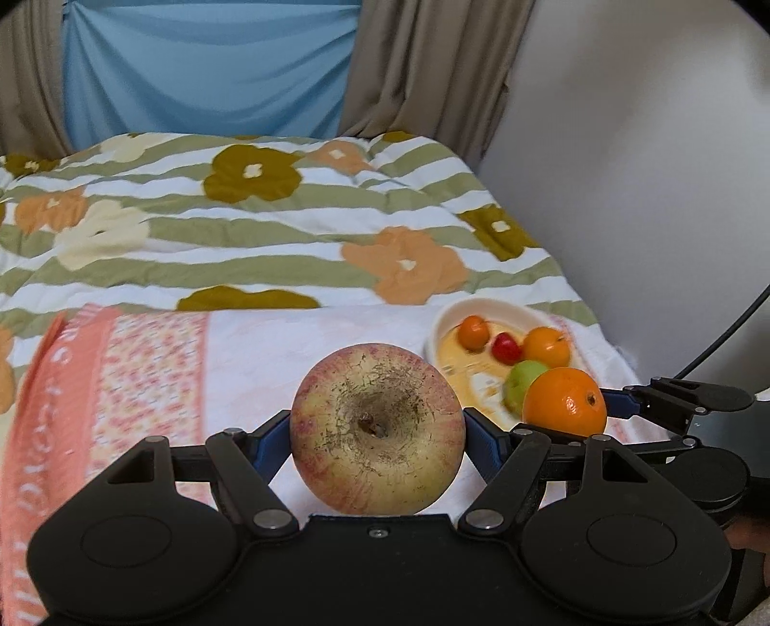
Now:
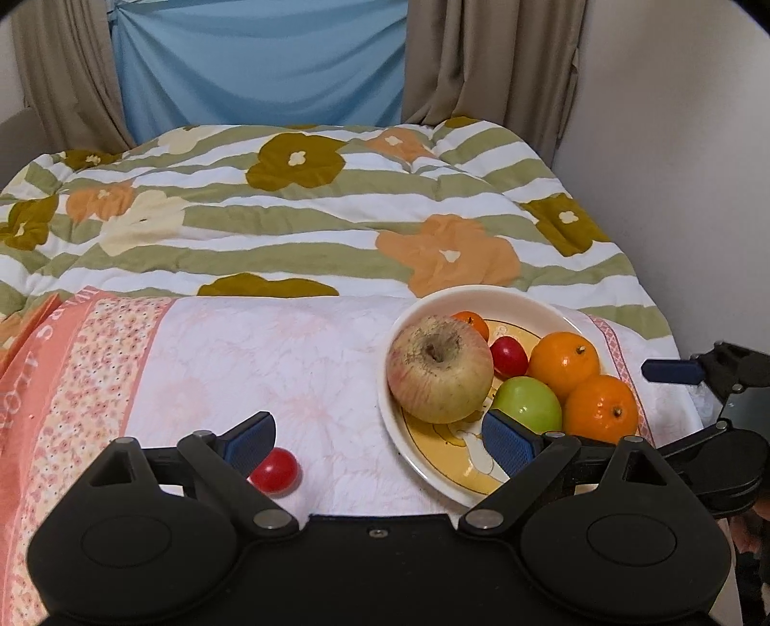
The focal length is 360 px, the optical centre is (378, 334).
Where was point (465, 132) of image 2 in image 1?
[403, 147]
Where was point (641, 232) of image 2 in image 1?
[562, 236]
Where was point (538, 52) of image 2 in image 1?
[473, 72]
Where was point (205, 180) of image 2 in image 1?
[161, 190]
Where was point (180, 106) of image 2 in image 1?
[120, 111]
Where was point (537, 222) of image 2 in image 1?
[474, 231]
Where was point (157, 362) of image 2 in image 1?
[217, 376]
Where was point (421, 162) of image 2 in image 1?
[364, 175]
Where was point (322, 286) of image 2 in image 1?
[301, 296]
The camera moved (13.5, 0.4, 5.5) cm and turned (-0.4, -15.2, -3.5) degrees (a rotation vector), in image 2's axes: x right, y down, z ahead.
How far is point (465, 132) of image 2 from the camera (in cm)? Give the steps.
Same point in image 1: (403, 147)
Lens distortion: too large to triangulate
Depth ≈ 97.3 cm
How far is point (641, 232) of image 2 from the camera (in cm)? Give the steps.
Same point in image 1: (562, 236)
Lens distortion: too large to triangulate
Depth ≈ 83.0 cm
